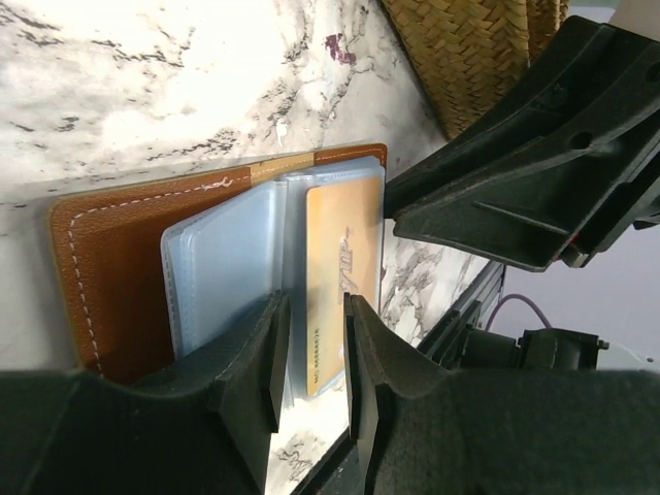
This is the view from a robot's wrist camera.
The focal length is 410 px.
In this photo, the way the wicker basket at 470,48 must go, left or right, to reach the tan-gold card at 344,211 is left.
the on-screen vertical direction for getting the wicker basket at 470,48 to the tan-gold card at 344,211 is down
